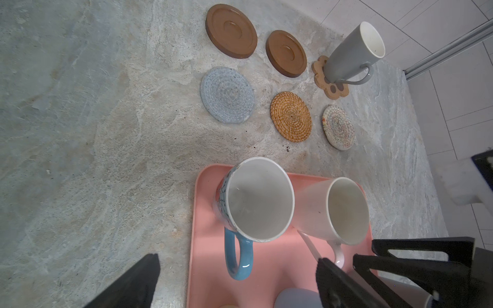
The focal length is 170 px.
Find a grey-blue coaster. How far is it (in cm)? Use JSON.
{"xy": [226, 92], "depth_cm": 31.5}
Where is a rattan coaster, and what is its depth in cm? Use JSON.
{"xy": [290, 113], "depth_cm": 37.1}
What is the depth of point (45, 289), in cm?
17.9
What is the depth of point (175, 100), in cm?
28.1
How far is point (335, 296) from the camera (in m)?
0.072
